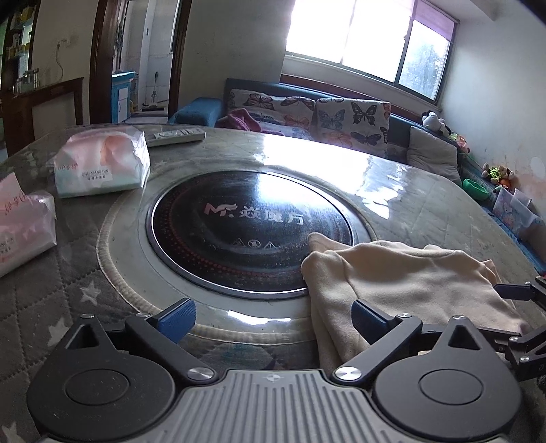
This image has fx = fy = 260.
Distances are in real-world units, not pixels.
[INFO] distance point column 215, row 240 to point column 395, row 220: 10.1 in.
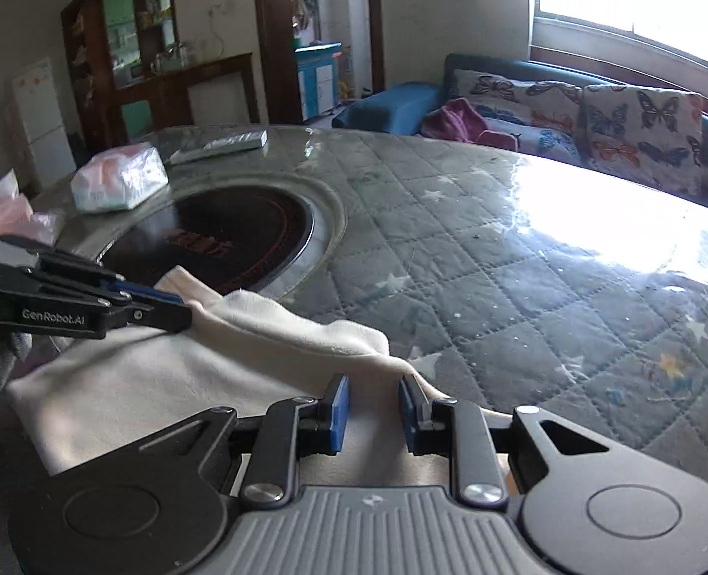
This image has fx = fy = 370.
[INFO] distance point column 546, row 161 to point column 655, row 268: 9.3 in.
